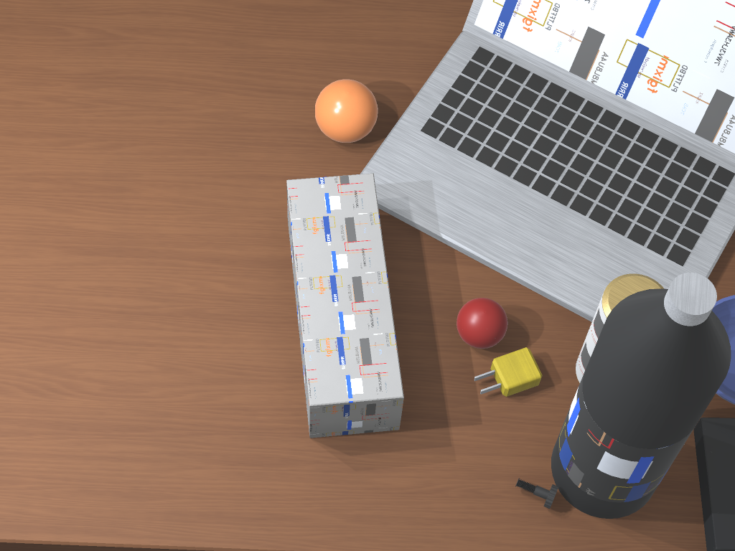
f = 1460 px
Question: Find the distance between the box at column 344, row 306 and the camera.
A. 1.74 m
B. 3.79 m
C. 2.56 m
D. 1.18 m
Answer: D

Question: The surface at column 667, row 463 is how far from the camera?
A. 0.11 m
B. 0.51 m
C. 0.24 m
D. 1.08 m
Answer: D

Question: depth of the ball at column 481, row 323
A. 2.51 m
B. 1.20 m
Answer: B

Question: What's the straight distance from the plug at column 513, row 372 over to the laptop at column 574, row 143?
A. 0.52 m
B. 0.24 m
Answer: B

